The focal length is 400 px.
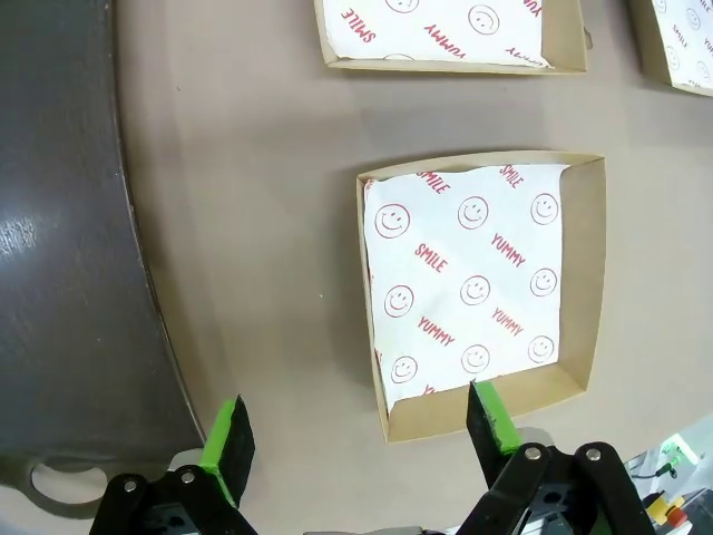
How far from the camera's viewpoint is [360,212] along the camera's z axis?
179 millimetres

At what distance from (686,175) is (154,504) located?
34.9 cm

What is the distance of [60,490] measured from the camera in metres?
0.222

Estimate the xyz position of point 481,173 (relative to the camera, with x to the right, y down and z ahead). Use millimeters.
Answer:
(65, -52, 199)

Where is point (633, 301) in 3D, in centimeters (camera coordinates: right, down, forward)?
(19.7, 2.0, 24.0)

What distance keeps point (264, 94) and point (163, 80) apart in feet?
0.176

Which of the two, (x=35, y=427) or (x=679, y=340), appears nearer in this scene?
(x=35, y=427)

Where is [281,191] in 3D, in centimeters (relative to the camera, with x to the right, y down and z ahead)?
(-3.7, -4.0, 19.3)

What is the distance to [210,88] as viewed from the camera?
17.4cm

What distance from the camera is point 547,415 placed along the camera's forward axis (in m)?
0.258

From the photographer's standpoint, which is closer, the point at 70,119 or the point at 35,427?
the point at 70,119

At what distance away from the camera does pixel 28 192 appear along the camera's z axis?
171mm

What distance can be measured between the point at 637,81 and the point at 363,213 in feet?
0.670

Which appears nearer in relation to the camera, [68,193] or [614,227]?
[68,193]

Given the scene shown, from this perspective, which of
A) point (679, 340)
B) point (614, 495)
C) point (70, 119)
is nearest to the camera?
point (614, 495)

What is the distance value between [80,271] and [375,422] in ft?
0.646

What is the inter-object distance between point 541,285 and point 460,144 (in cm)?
9.9

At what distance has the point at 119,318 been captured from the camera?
19.9 centimetres

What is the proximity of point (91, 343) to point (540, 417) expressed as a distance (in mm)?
302

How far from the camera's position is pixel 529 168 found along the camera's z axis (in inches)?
8.00

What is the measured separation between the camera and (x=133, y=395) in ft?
0.701

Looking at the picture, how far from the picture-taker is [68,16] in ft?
0.481

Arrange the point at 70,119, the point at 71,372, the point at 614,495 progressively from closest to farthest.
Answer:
the point at 614,495, the point at 70,119, the point at 71,372
